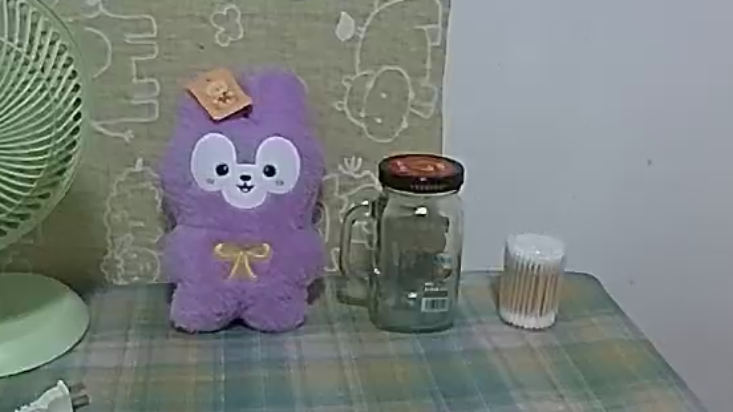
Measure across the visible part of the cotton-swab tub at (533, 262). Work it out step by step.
Physical span ≈ 8.5 cm
Edge pixels: (524, 330), (535, 235)
Apparent span = √((535 - 524)² + (330 - 235)²) = 96 px
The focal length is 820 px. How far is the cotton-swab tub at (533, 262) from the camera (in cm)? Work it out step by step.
Depth = focal length · physical span / apparent span = 820 · 8.5 / 96 = 72.6 cm
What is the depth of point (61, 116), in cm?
56.1
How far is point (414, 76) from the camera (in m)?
0.736
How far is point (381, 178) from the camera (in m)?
0.667
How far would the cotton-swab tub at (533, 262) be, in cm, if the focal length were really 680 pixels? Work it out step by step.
Depth = focal length · physical span / apparent span = 680 · 8.5 / 96 = 60.2 cm
